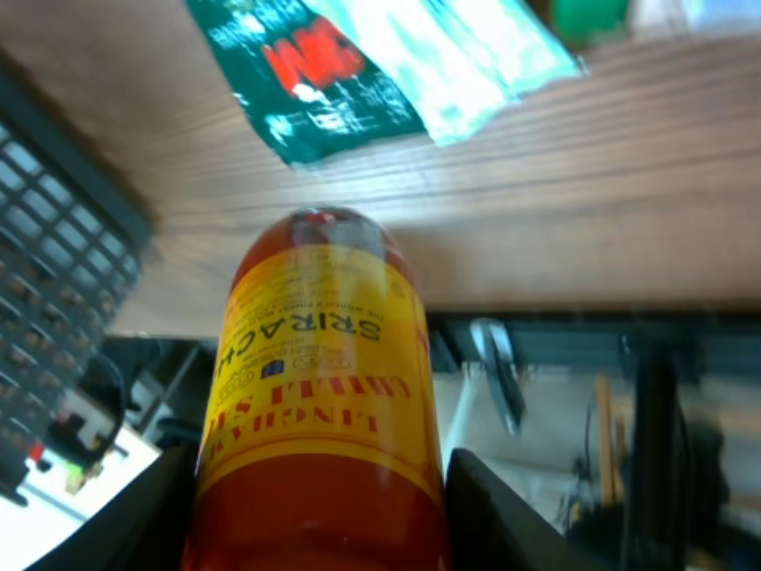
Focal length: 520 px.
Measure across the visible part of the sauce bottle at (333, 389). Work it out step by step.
Real span ≈ 4.2 cm
Edge pixels: (213, 389), (432, 389)
Apparent span = 432 − 213 = 219 px
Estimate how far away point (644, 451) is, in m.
0.32
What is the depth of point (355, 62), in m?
0.28
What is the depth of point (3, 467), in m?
0.39
